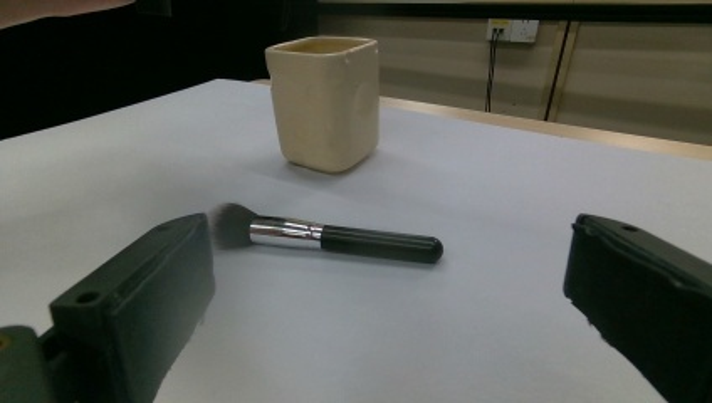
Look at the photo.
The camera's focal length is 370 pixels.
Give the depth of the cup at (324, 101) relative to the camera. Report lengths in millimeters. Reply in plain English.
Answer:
I'd estimate 304 mm.
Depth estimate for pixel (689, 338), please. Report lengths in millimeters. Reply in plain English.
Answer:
About 61 mm.
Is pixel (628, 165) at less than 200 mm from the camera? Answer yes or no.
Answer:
no
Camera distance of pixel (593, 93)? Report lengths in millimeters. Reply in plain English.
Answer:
Pixel (593, 93) sits about 1286 mm away.
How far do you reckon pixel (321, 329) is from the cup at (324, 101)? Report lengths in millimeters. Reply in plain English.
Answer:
That's roughly 186 mm.
